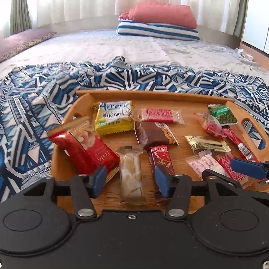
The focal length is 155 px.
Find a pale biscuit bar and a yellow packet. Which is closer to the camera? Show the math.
Pale biscuit bar: at (131, 172), depth ≈ 17.1 cm
Yellow packet: at (114, 120), depth ≈ 23.7 cm
Comparison: 17.1 < 23.7
Closer to the camera: pale biscuit bar
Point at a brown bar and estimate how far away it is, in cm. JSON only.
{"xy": [153, 135], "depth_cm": 22.1}
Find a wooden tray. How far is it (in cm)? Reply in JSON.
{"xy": [153, 96], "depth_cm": 31.4}
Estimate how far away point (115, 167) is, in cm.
18.6
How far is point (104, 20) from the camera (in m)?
1.177
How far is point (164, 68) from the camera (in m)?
0.488
